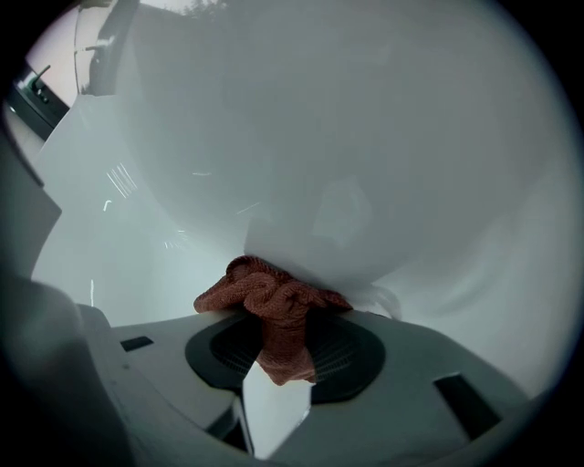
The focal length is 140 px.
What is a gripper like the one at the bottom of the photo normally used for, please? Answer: It is normally used for grasping and holding objects.
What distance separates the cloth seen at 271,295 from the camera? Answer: 0.083 m.
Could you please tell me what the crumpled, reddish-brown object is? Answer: A piece of cloth
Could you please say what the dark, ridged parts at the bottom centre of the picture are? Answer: The gripper's finger pads
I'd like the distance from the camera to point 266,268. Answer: 0.098 m.
